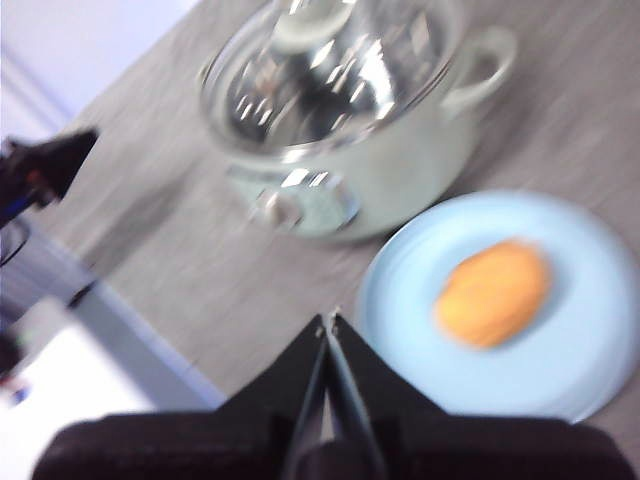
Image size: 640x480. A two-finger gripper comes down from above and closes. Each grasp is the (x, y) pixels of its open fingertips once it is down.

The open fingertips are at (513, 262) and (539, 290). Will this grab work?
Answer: No

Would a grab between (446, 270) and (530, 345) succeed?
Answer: Yes

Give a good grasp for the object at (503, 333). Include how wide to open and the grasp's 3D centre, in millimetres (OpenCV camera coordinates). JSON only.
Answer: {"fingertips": [[449, 267], [536, 339]], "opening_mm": 83, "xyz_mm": [122, 47, 340]}

